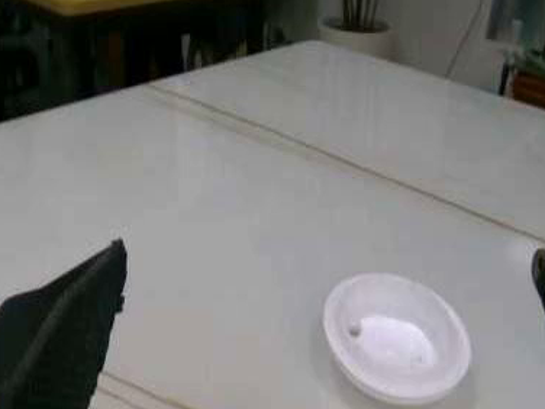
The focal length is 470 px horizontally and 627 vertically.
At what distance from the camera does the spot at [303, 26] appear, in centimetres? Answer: 310.8
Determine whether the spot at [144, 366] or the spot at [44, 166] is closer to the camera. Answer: spot at [144, 366]
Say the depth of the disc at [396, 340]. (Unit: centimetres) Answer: 31.5
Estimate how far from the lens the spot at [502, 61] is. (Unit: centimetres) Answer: 225.9
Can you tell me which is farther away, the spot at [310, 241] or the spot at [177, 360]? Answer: spot at [310, 241]
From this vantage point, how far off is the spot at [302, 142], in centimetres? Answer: 57.1
